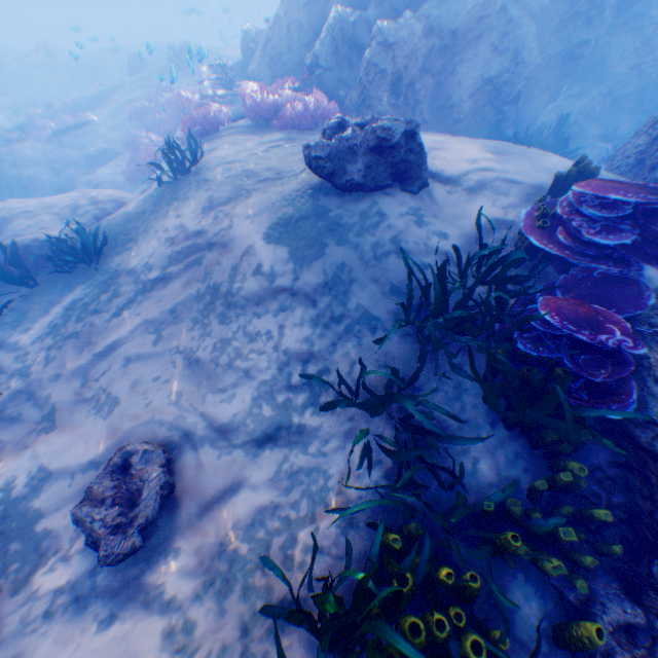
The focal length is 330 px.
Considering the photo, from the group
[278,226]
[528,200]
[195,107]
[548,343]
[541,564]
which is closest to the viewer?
[541,564]

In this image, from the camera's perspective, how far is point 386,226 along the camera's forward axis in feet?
17.2

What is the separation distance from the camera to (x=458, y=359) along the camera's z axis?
447cm

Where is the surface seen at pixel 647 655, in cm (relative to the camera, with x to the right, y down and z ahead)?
(245, 252, 254)

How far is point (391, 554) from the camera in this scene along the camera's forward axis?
125 inches

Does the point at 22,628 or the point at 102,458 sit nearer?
the point at 22,628

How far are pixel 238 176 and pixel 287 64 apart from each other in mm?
8493

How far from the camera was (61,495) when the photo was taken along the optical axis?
409 centimetres

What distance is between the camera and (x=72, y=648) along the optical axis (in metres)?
2.93

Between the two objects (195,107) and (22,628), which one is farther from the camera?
(195,107)

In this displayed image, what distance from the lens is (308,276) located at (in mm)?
4938

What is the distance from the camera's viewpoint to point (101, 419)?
4578 mm

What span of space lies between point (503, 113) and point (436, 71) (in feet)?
9.15

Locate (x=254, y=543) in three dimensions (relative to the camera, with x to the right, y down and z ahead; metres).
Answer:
(-0.77, 2.21, 3.38)

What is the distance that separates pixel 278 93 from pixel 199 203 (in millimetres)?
5542

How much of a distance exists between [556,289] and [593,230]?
0.78m

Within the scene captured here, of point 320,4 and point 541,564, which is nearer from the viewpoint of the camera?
point 541,564

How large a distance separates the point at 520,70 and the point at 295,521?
13.6 metres

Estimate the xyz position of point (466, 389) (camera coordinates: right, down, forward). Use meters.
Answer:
(1.78, 0.78, 4.27)

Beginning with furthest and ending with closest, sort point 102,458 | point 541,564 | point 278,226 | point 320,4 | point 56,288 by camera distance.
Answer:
point 320,4, point 56,288, point 278,226, point 102,458, point 541,564

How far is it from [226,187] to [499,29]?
9669mm

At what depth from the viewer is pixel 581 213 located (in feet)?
13.9

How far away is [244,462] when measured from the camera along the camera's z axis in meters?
3.97
